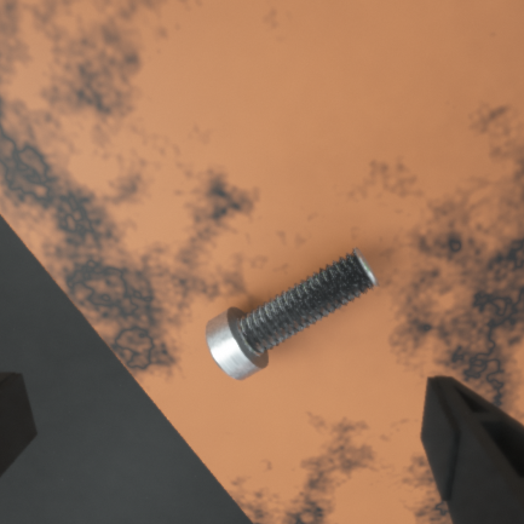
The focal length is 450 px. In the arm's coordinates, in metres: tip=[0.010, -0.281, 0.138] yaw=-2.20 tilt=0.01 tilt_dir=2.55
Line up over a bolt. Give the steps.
Bolt: at (284, 315)
Going straight down, the gripper lands at: (266, 270)
Offset right in the image ≈ 0.010 m
Offset up in the image ≈ -0.012 m
Image right, in the arm's axes = (cos(yaw), sin(yaw)) = (cos(-2.20), sin(-2.20)) = (-0.589, -0.808)
Image up, in the arm's axes = (-sin(yaw), cos(yaw)) = (0.808, -0.589)
Move = offset right × image right + offset up × image up = 0.010 × (-0.589, -0.808) + (-0.012) × (0.808, -0.589) = (-0.016, -0.001) m
Goal = tip + move = (0.010, -0.281) + (-0.016, -0.001) = (-0.006, -0.282) m
Length of the move = √((-0.016)² + (-0.001)²) = 0.016 m
Lined up already (within 0.02 m)? 0.016 < 0.02, so yes
